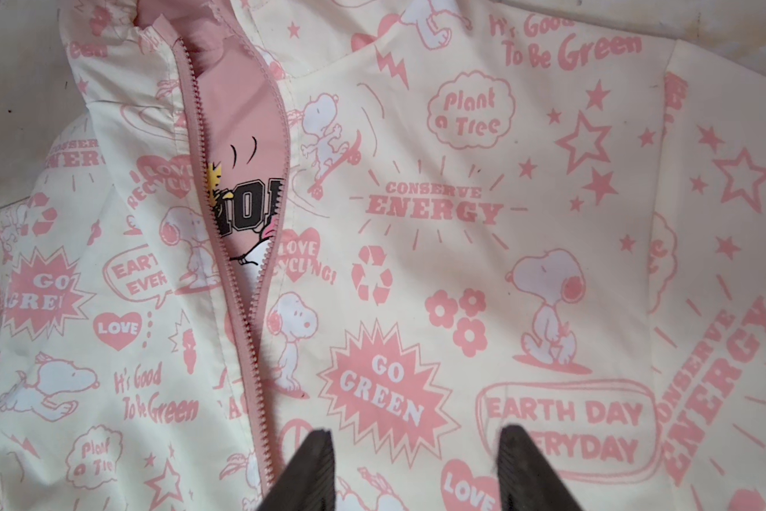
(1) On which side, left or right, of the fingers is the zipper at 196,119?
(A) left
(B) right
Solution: (A)
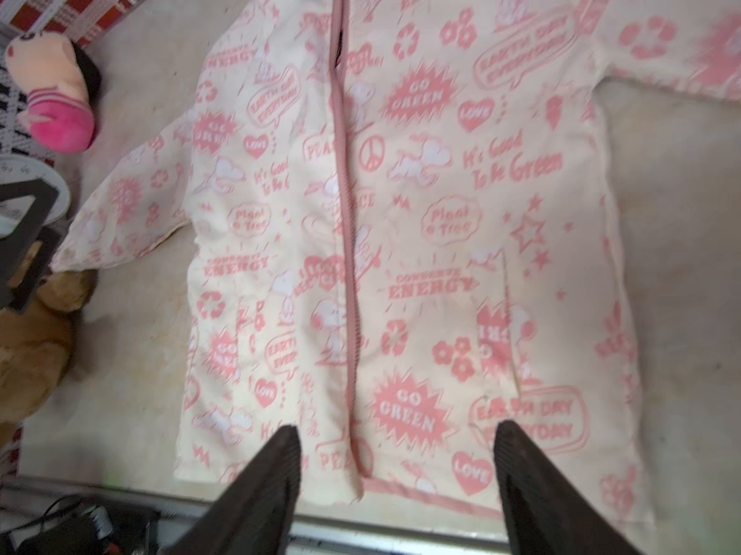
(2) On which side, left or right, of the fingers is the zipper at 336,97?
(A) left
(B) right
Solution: (A)
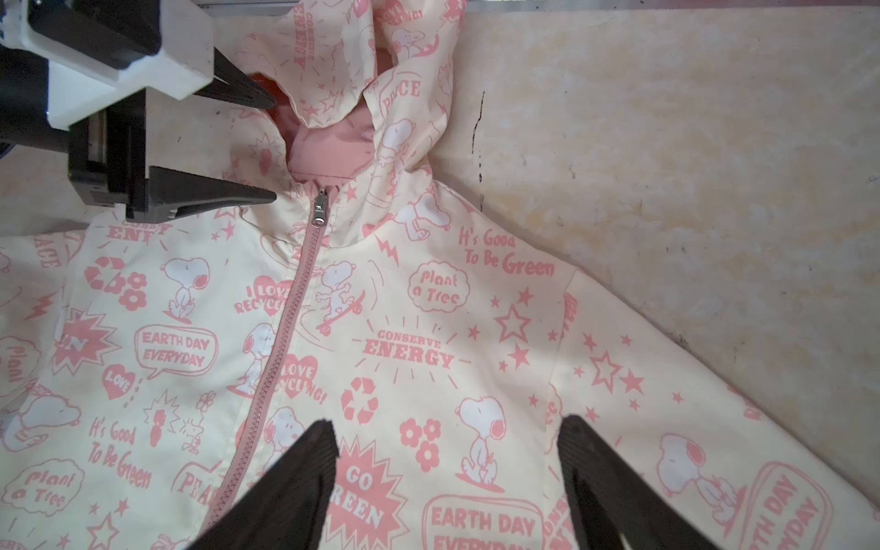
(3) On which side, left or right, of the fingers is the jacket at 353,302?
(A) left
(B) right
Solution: (A)
